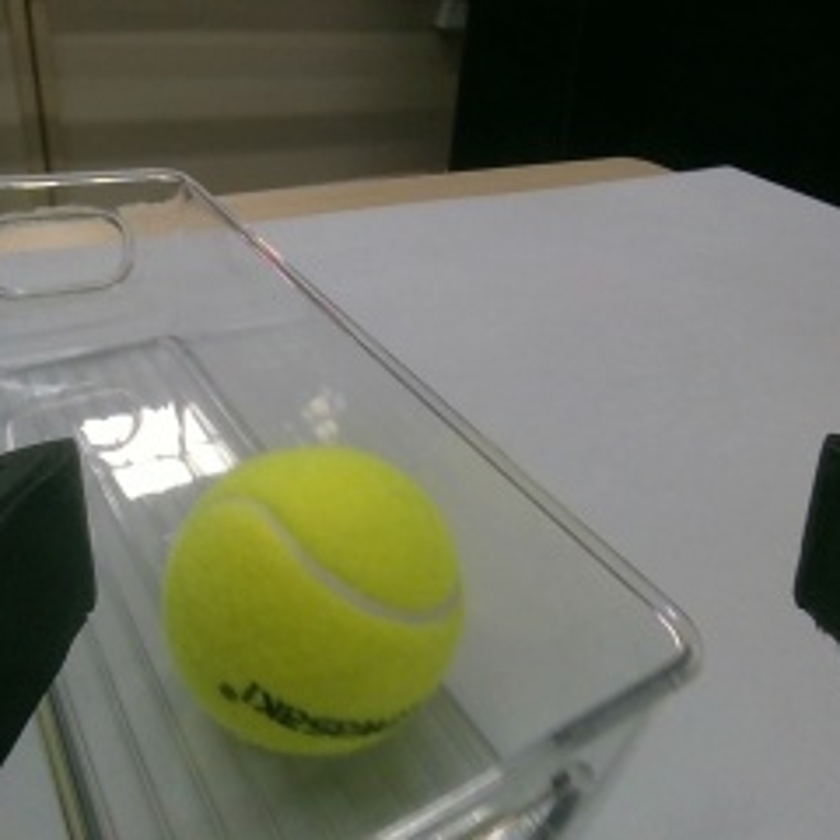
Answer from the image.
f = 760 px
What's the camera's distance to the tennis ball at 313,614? Estimated at 0.14 metres.
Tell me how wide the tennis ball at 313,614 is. Probably around 0.06 metres.
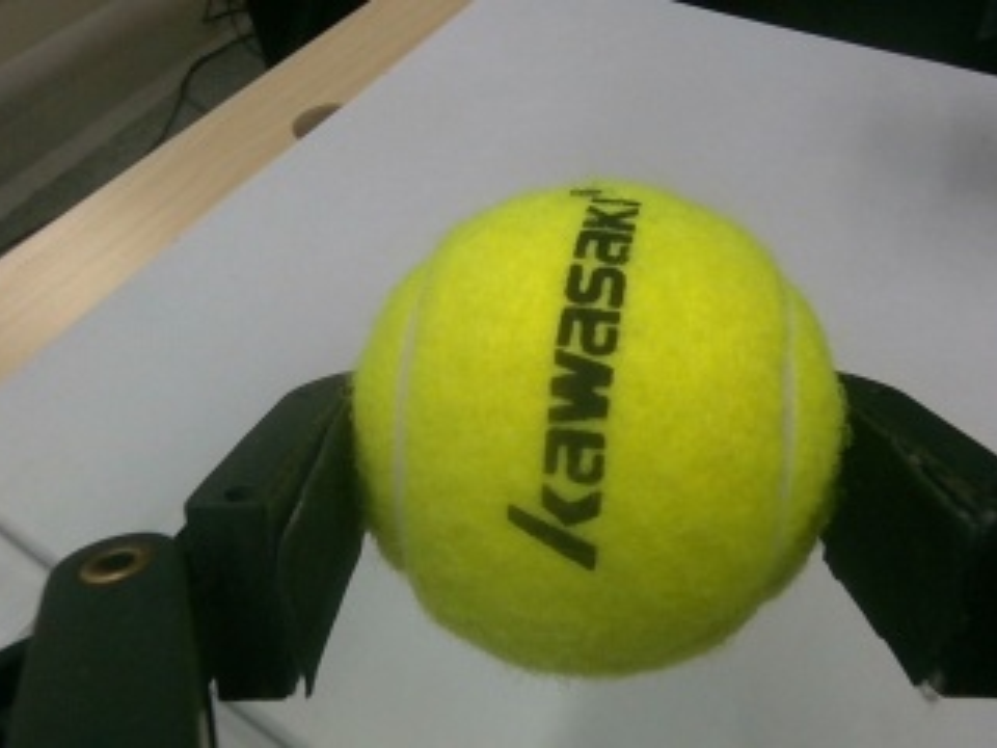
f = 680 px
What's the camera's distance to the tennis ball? Estimated at 0.06 metres.
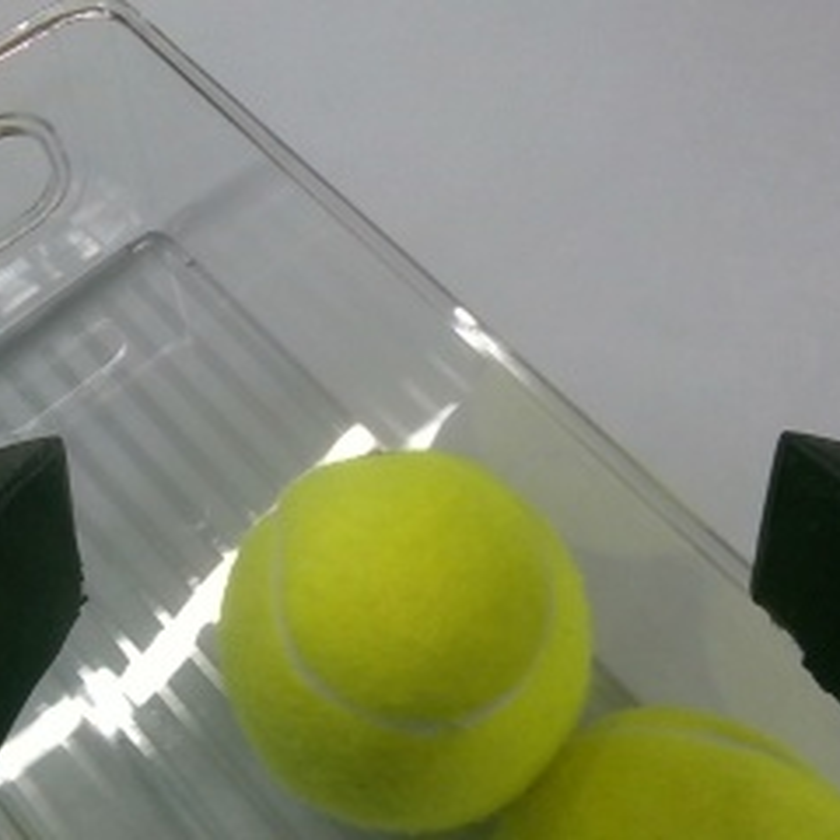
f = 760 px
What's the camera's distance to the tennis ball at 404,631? Estimated at 0.11 metres.
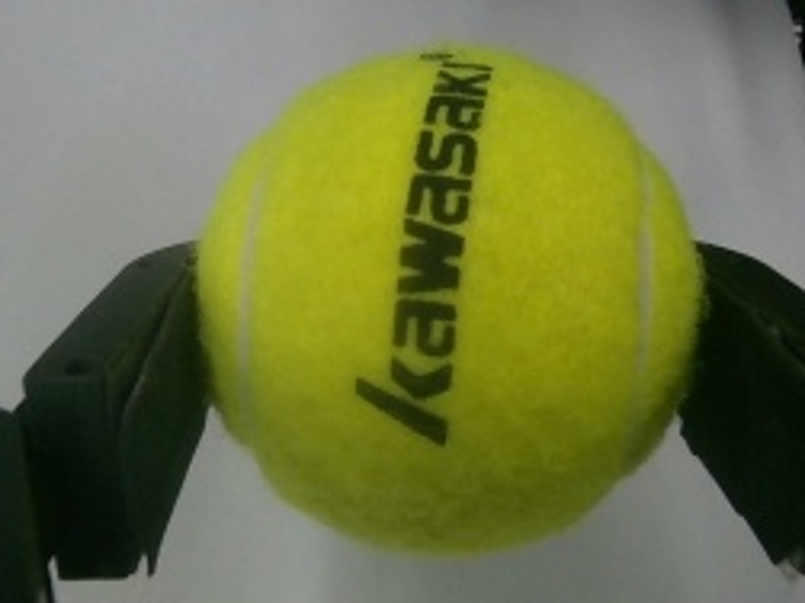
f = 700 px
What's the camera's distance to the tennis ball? Estimated at 0.06 metres.
